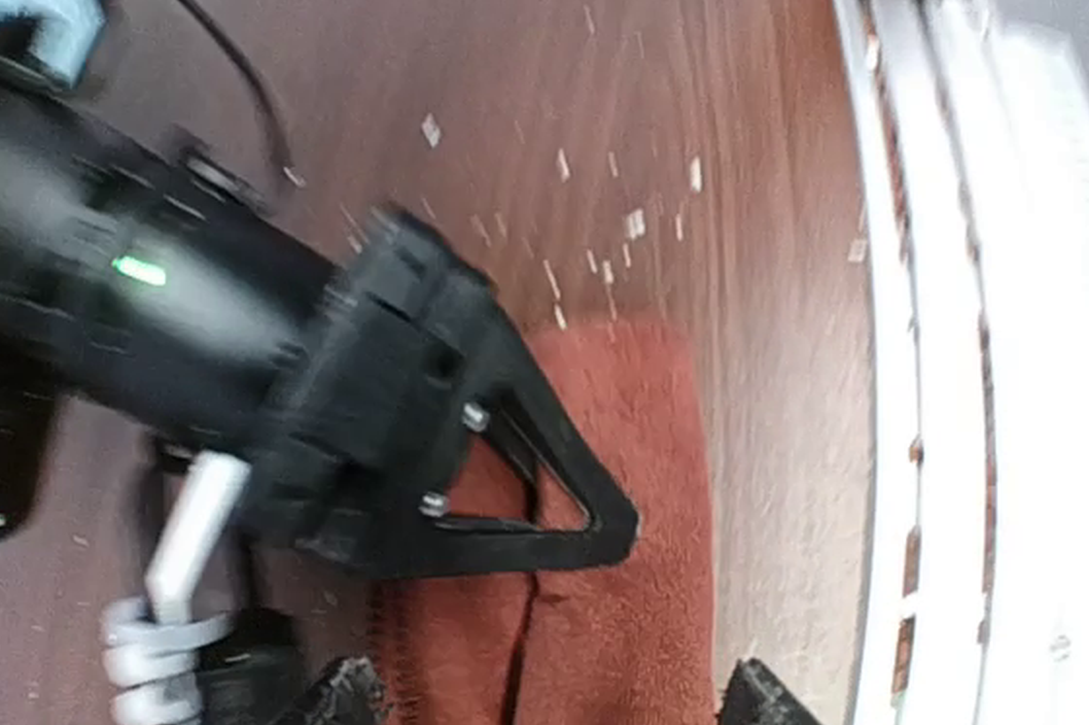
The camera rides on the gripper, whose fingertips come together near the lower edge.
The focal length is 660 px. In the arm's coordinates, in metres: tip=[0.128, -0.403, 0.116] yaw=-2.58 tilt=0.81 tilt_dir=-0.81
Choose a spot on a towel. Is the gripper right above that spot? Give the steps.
Towel: pixel (609, 650)
Spot straight below the gripper: (611, 649)
Error right in the picture ≈ -0.001 m
Error up in the picture ≈ -0.001 m
Picture right, in the arm's axes = (cos(yaw), sin(yaw)) = (cos(-2.58), sin(-2.58)) = (-0.846, -0.533)
Picture up, in the arm's axes = (-sin(yaw), cos(yaw)) = (0.533, -0.846)
Move = error right * picture right + error up * picture up = -0.001 * (-0.846, -0.533) + (-0.001) * (0.533, -0.846) = (0.000, 0.001) m
Target = tip + move = (0.128, -0.403) + (0.000, 0.001) = (0.128, -0.402) m
Length of the move = sqrt(0.000^2 + 0.001^2) = 0.001 m
Lined up (within 0.02 m)? 0.001 < 0.02, so yes
